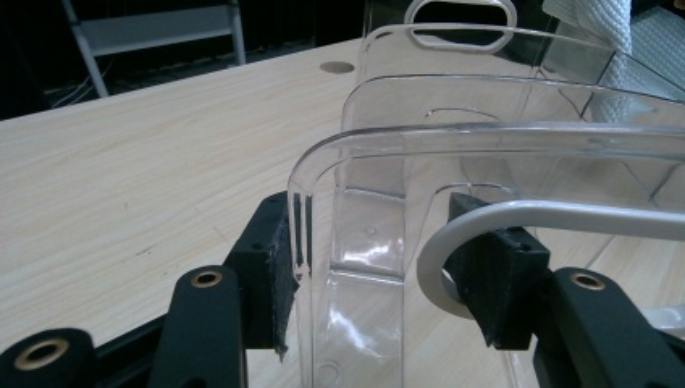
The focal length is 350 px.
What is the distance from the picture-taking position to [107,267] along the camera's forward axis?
0.216m

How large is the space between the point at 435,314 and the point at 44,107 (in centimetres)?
162.0

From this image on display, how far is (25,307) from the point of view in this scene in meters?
0.193

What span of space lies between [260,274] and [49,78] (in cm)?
226.9

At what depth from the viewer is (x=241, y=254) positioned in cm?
7.1

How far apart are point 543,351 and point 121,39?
82.10 inches

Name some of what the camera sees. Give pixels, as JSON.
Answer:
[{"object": "bent grey strip", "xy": [516, 222]}, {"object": "organizer", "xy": [380, 243]}]

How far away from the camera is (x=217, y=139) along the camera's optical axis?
337mm

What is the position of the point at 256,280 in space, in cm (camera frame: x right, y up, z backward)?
(-1.8, -1.8, -7.2)

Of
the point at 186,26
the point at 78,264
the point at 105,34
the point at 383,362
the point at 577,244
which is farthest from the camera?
the point at 186,26

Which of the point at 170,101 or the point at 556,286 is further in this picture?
the point at 170,101

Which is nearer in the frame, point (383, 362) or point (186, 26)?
point (383, 362)

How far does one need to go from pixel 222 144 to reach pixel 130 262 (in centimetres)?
14.4

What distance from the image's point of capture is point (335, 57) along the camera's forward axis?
530mm

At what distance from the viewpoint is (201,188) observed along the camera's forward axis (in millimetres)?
279

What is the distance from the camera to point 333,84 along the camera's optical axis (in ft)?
1.469

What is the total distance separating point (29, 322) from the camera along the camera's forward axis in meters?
0.186

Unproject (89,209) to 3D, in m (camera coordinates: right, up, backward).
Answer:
(-0.186, -0.011, -0.255)
